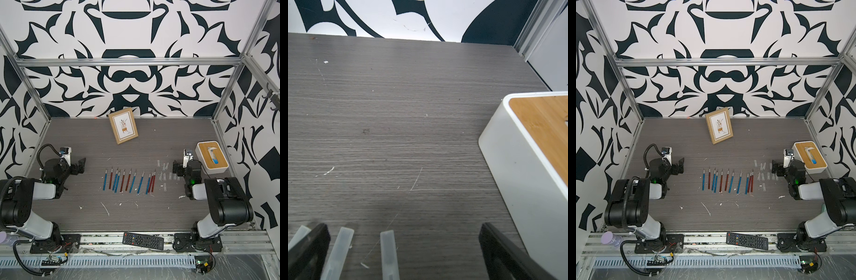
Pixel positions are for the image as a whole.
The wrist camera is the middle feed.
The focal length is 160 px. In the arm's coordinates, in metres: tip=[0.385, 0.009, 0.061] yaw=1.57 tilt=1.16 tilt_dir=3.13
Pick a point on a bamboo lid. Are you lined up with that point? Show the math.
Bamboo lid: at (565, 158)
Going straight down, the gripper lands at: (407, 245)
Offset right in the image ≈ 0.120 m
Offset up in the image ≈ 0.046 m
Image right, in the arm's axes = (cos(yaw), sin(yaw)) = (cos(1.57), sin(1.57)) = (0.001, 1.000)
Image up, in the arm's axes = (-sin(yaw), cos(yaw)) = (-1.000, 0.001)
Move = offset right * image right + offset up * image up = 0.120 * (0.001, 1.000) + 0.046 * (-1.000, 0.001) = (-0.046, 0.120) m
New position = tip + move = (0.385, 0.009) + (-0.046, 0.120) = (0.339, 0.129) m
Distance to move = sqrt((-0.046)^2 + 0.120^2) = 0.129 m
Lined up (within 0.02 m)? 0.129 >= 0.02, so no
